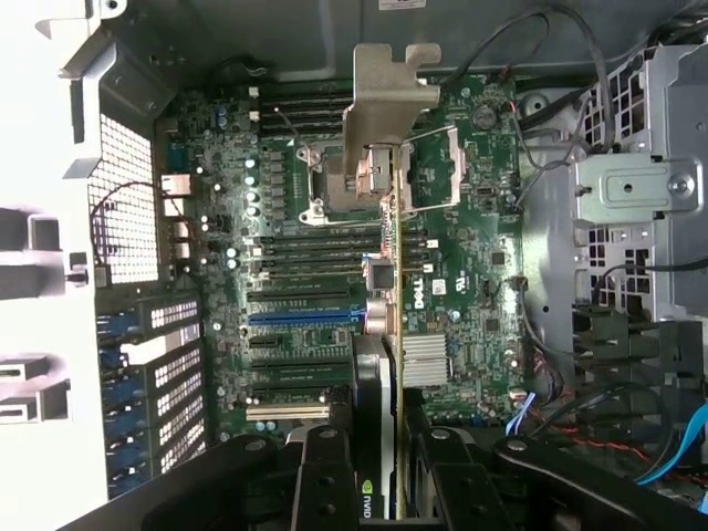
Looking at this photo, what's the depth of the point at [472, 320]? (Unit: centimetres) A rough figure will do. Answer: 38
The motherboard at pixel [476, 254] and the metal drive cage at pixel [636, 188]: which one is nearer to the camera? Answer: metal drive cage
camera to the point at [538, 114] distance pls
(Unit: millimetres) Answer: 390
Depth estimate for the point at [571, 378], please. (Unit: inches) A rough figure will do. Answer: 15
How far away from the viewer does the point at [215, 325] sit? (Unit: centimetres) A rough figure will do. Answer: 39
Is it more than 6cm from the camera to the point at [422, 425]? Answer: yep
